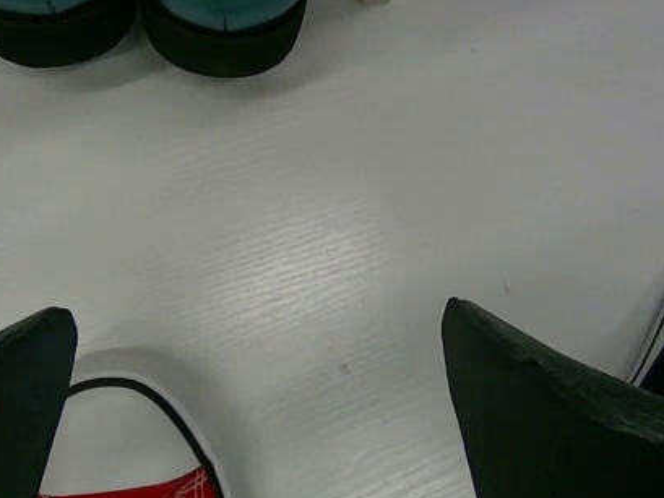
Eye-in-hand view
Along the viewing direction, how far away is the surface at (125, 138)?
30.0 centimeters
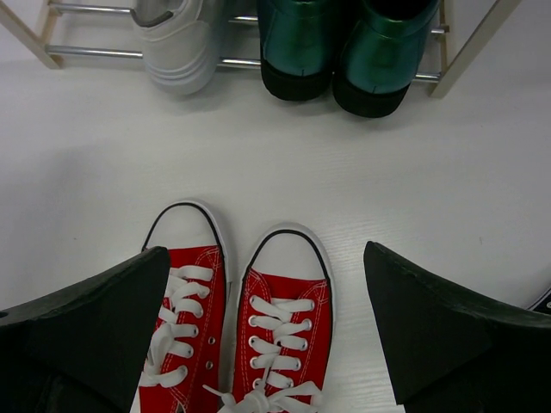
Along the viewing direction, how far away is the surface at (299, 384)?
25.8 centimeters
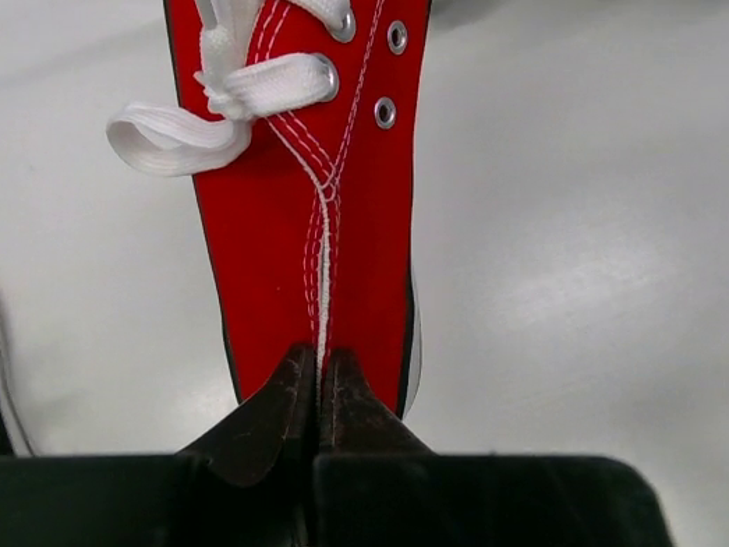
Along the viewing direction, how far away is the surface at (250, 459)?
7.1 centimeters
